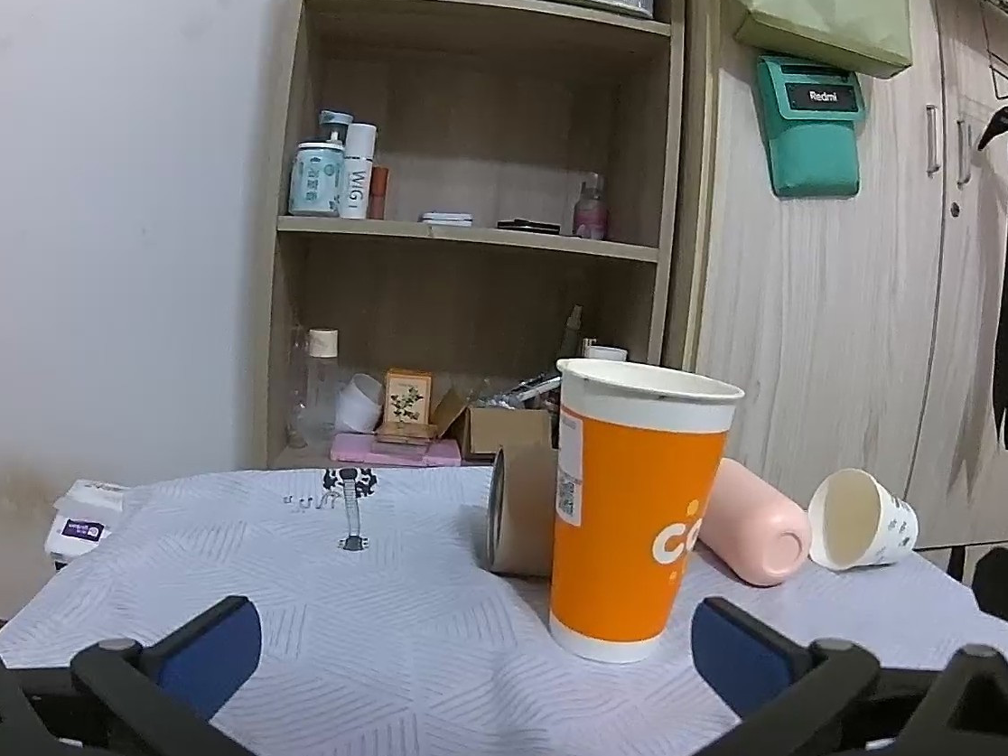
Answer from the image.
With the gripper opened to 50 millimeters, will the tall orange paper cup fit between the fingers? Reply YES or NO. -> NO
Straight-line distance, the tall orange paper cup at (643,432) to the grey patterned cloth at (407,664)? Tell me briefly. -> Looks like 147 millimeters.
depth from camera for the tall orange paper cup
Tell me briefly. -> Maybe 277 millimeters.
